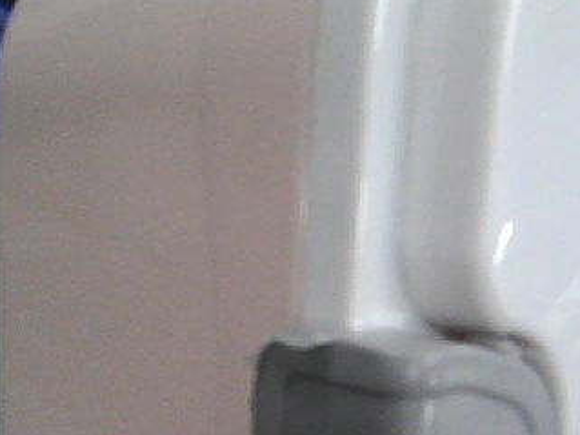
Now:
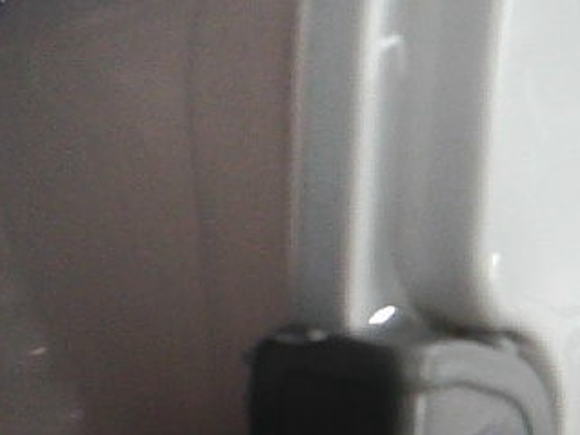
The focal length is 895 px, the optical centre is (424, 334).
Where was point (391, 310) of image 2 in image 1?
[395, 313]
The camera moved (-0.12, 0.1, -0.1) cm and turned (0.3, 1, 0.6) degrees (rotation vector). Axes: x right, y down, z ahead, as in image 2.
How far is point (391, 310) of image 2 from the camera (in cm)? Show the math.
In image 1: (395, 313)
Lens distortion: small
With the camera's turn undone = (395, 313) rotated by (-0.3, -1, -0.6) degrees = (379, 318)
Parallax in x = 379 − 391 = -12 px
Pixels from centre = 379 − 424 = -45 px
Depth = (focal length × move right − pixels from centre × move ahead) ÷ parallax = (895 × (-0.12) − (-45) × (-0.1)) ÷ (-12) = (-107.4 − 4.5) ÷ (-12) = -111.9 ÷ (-12) = 9.3 cm
